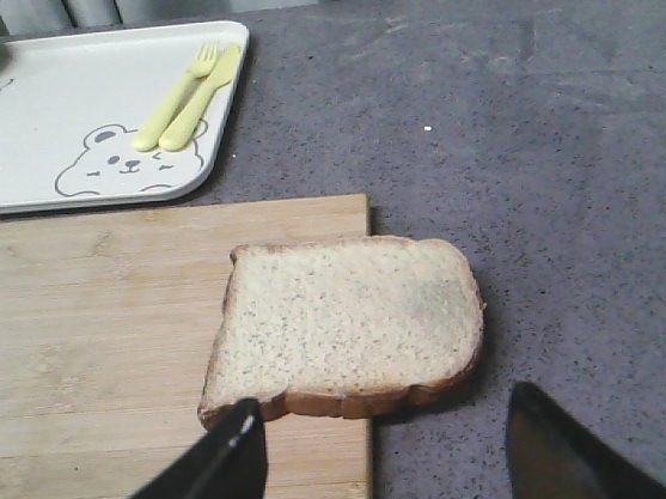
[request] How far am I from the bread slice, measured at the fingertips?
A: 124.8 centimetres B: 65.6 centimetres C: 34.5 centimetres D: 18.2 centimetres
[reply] D
